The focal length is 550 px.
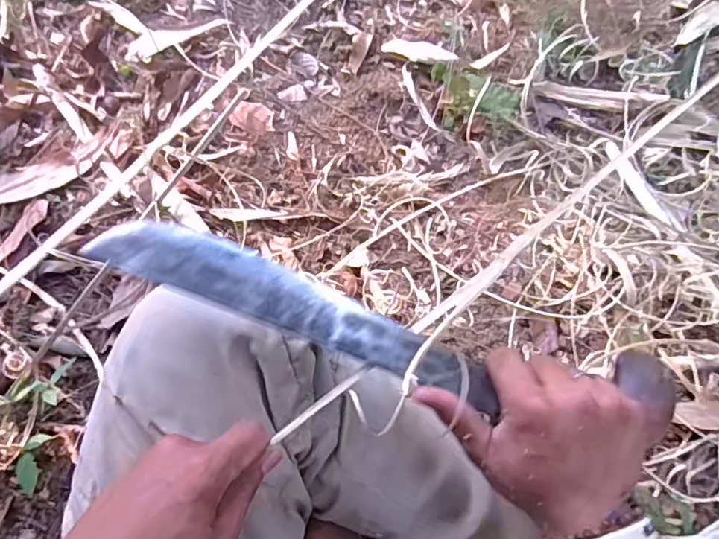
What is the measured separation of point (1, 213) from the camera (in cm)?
64.8

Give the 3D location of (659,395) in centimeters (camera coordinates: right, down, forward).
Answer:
(20.1, 8.5, 38.0)

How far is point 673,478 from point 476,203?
0.346m

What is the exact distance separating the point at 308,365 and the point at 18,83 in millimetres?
659

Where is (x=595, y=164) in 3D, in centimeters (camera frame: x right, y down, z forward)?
(28.1, -12.6, 67.1)

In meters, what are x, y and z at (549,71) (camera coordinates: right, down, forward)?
(0.250, -0.263, 0.741)

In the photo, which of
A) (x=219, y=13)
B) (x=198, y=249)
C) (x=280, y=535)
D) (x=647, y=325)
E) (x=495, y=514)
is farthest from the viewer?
(x=219, y=13)

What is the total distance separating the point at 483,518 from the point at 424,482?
0.060 metres

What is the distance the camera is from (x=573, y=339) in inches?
23.51

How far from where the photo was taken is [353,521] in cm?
39.8

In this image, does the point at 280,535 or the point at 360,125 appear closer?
the point at 280,535

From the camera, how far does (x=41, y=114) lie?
72.2 cm

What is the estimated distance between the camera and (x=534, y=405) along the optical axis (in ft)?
1.044

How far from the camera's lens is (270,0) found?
2.651 ft

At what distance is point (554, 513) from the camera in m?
0.331

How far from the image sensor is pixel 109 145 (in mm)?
683

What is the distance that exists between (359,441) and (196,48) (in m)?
0.606

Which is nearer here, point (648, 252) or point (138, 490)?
point (138, 490)

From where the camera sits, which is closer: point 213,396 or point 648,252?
point 213,396

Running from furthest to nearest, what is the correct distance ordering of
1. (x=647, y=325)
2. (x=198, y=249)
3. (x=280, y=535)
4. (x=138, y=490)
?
(x=647, y=325)
(x=280, y=535)
(x=198, y=249)
(x=138, y=490)

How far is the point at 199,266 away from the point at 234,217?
1.164 ft

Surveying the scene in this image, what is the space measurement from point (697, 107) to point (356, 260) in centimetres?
47.4

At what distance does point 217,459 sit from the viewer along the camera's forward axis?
27.5cm
